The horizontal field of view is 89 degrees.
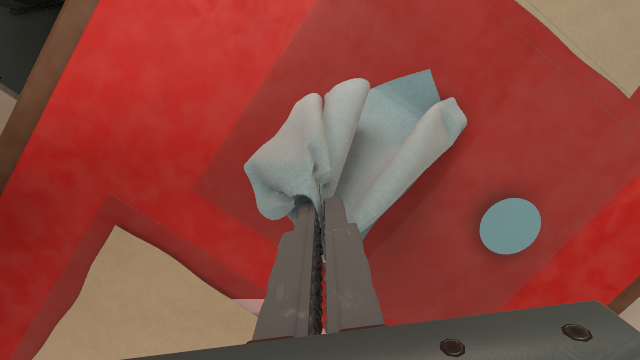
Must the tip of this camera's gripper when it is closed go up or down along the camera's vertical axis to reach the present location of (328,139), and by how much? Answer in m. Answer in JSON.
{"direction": "up", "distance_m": 0.056}

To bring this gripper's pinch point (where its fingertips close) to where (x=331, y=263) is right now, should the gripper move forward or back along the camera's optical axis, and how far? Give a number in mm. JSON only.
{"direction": "back", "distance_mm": 81}

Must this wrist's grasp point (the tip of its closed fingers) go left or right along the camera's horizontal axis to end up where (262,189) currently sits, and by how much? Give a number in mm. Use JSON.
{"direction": "left", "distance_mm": 43}

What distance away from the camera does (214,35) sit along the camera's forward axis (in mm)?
493

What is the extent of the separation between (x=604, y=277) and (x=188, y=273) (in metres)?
0.75

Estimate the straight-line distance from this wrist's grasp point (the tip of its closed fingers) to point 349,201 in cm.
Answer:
7.9

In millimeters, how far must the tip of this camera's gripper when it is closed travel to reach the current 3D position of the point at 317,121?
91

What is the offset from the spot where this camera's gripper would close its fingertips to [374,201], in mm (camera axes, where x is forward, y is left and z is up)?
(53, -41, 6)

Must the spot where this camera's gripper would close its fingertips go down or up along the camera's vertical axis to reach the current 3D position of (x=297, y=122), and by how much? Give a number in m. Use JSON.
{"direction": "up", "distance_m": 0.075}

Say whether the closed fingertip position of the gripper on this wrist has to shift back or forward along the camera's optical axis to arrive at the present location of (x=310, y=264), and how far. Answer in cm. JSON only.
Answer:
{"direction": "back", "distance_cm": 7.9}

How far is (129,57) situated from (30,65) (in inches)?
28.41

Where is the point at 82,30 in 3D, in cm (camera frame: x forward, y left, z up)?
(49.9, 36.2, 22.8)

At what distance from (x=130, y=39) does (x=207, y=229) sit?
32.2 centimetres

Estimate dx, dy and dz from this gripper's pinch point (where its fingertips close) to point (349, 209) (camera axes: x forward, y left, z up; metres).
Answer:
(0.056, -0.022, -0.001)

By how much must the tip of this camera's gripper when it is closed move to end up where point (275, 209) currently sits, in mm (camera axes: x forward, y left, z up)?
(2, 30, 4)

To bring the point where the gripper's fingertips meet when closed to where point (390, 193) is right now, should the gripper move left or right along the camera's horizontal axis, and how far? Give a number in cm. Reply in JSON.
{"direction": "right", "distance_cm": 5.8}

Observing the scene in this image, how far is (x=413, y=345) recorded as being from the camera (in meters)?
0.07

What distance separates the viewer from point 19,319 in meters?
0.62

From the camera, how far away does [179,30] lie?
0.49 meters

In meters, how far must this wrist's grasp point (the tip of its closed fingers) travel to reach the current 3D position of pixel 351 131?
0.11
